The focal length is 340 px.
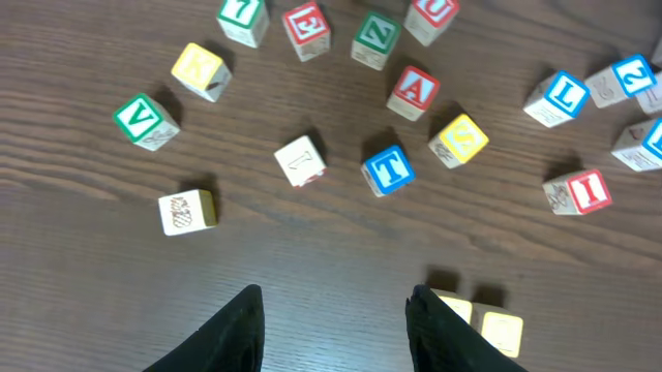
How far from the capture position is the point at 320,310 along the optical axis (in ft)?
0.92

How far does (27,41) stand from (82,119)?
0.09 metres

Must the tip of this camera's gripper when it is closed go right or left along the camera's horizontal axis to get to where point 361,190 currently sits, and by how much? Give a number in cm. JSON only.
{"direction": "right", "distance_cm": 2.5}

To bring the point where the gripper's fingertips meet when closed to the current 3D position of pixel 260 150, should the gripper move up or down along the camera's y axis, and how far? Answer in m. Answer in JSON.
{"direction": "up", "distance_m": 0.065}

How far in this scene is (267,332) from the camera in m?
0.28

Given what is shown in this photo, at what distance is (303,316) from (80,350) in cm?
18.3

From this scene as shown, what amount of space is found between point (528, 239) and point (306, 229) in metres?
0.19

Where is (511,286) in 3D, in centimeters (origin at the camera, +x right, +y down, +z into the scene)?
(15.3, 8.6, 28.6)

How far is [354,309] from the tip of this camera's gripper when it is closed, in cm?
19.8

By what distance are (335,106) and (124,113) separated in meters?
0.17

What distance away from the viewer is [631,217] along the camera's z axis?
0.30m

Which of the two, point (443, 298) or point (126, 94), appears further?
point (126, 94)

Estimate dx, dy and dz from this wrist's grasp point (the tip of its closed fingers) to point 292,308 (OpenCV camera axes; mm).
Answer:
(-33, 68, 184)

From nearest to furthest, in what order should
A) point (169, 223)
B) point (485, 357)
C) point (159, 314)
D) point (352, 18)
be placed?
1. point (485, 357)
2. point (169, 223)
3. point (159, 314)
4. point (352, 18)

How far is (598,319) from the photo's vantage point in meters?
0.29

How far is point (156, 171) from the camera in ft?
0.94

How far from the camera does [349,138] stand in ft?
0.96

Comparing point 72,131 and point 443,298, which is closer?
point 443,298

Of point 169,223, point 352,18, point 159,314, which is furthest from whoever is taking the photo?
point 352,18

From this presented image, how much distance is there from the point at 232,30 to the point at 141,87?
0.312 ft

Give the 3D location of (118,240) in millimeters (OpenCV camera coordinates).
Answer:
(-180, 45, 279)

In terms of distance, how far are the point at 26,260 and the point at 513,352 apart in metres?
0.40

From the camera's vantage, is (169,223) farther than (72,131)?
No

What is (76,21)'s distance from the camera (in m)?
0.30

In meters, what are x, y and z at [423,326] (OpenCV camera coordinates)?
(0.021, 0.033, 0.080)

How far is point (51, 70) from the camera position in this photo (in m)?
0.29

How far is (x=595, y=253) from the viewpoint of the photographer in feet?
0.96
